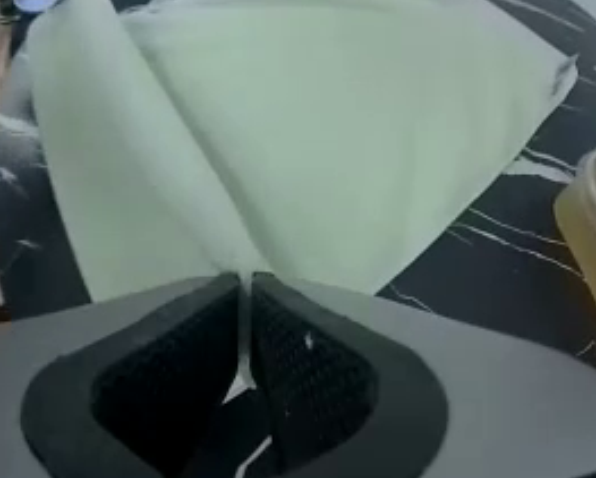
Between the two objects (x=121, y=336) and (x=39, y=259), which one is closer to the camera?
(x=121, y=336)

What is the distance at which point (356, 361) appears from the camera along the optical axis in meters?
0.080

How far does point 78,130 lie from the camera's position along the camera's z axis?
18.7 centimetres

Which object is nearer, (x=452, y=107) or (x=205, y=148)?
(x=205, y=148)

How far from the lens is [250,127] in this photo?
227 mm

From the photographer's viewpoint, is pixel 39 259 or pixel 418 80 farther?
pixel 418 80

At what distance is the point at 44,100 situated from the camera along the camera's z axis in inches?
7.63

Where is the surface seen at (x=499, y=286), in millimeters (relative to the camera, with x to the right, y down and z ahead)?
(124, 35, 213)

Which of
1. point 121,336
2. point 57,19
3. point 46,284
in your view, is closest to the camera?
point 121,336

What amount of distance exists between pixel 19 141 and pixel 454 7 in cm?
47.1

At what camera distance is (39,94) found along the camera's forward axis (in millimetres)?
196

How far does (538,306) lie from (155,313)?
0.739 ft

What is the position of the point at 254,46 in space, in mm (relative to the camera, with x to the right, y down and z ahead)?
(-34, -162, 257)

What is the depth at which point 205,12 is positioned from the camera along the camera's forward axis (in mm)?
266

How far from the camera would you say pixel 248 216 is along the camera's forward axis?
204 millimetres

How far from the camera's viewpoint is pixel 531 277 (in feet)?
0.715

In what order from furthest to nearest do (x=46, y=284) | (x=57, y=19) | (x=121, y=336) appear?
(x=57, y=19), (x=46, y=284), (x=121, y=336)

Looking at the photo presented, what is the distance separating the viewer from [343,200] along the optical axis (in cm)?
21.7

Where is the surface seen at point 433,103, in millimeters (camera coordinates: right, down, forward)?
(116, -105, 263)

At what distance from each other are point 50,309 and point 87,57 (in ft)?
0.561

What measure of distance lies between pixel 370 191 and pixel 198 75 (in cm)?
15.7

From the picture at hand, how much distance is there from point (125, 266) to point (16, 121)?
15.9 centimetres

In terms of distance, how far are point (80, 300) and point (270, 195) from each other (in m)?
0.125
